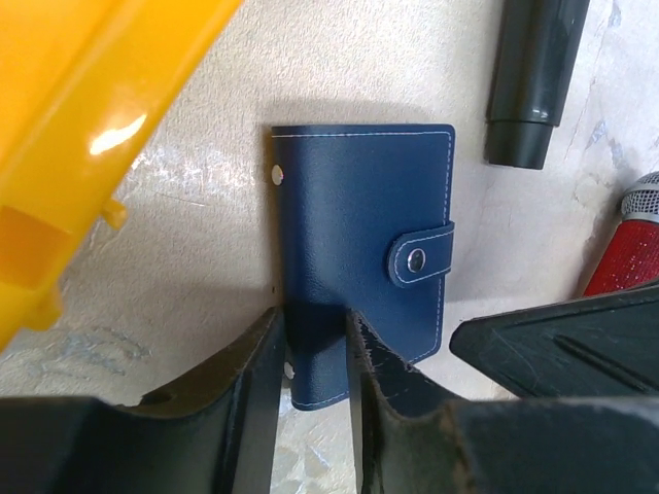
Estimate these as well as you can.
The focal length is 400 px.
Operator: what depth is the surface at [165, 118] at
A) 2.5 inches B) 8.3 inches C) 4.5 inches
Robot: C
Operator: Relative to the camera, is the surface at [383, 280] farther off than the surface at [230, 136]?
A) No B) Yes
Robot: B
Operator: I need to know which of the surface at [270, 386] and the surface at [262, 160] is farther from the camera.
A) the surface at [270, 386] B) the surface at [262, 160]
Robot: B
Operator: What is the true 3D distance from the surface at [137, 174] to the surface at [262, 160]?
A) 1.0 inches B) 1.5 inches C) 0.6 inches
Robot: B
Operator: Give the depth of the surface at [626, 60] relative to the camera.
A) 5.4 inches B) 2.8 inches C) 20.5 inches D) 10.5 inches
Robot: D
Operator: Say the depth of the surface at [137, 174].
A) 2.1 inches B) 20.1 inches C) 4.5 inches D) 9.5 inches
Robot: C
